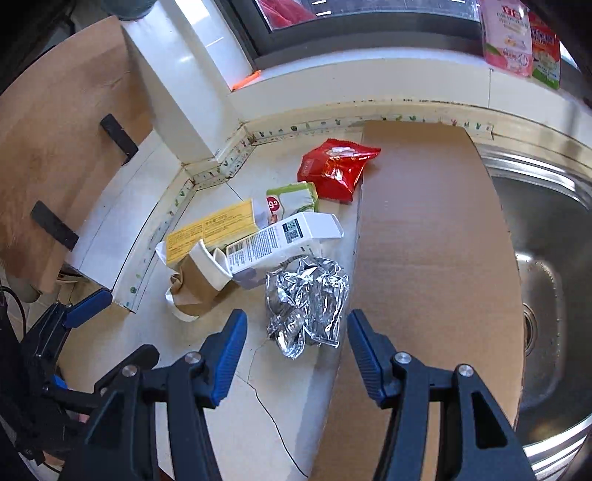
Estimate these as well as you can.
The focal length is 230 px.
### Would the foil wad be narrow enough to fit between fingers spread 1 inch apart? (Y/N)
N

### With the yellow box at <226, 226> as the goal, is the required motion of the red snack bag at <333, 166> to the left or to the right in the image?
left

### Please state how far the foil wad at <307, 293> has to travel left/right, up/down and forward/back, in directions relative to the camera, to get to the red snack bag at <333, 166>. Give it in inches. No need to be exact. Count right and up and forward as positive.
(+1, +5, +3)

